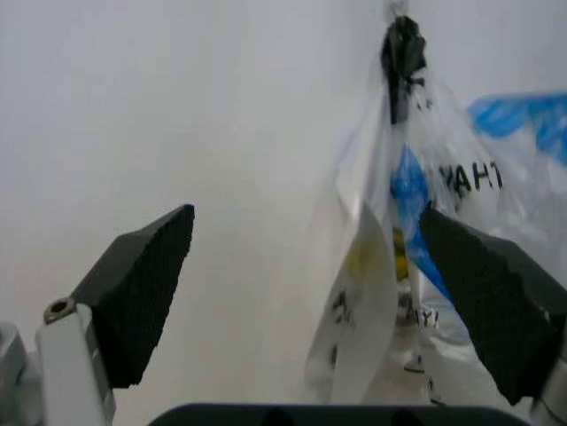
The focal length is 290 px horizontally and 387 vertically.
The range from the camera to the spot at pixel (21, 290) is 39.4cm.
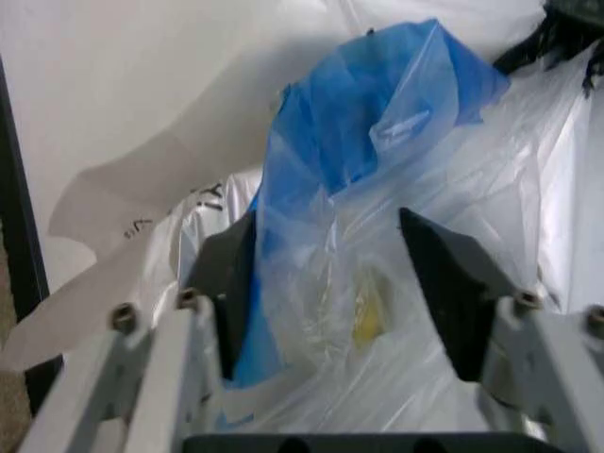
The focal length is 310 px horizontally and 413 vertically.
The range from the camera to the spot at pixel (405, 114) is 15.0cm.
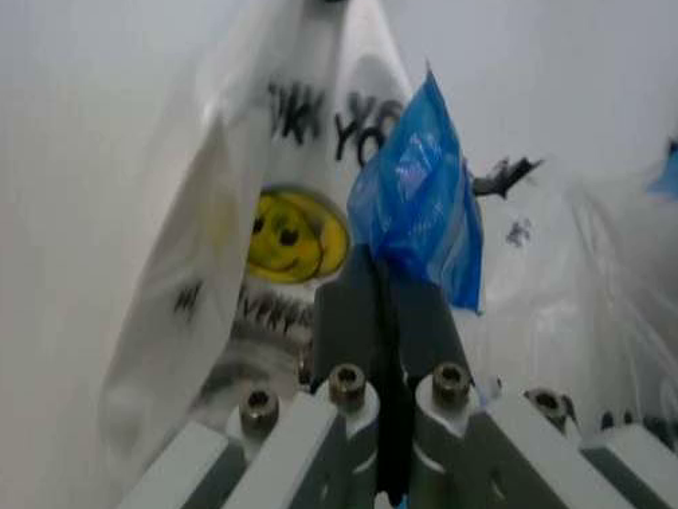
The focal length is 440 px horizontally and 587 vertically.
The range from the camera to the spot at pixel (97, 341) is 36.4cm.
